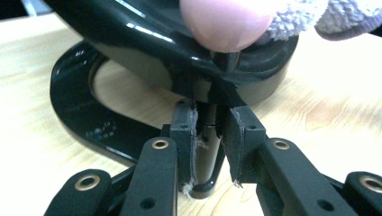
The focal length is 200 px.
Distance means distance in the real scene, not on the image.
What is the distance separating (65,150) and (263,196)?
0.167 meters

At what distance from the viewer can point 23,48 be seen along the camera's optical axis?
0.939ft

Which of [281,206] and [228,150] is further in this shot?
[228,150]

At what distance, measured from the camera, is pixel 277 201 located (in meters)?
0.064

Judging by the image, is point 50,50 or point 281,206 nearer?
point 281,206

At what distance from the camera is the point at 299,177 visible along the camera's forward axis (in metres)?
0.056

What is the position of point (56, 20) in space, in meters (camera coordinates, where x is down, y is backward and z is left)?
(-0.163, -0.363, 0.252)

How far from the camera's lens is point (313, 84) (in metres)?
0.261

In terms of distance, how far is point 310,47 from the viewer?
0.341m

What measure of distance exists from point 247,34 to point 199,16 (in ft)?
0.058

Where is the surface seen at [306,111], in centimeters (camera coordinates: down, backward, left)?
(0.4, -22.0, -13.1)

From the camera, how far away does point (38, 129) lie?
18.3cm

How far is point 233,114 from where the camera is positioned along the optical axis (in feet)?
0.284

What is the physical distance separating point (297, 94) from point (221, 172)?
0.496 ft

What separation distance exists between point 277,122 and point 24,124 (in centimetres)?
25.1

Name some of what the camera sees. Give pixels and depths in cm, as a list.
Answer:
- thin black post [207,149]: 10.3 cm
- pink ball [225,22]: 6.3 cm

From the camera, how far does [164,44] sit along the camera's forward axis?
0.076 metres

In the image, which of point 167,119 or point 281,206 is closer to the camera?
point 281,206
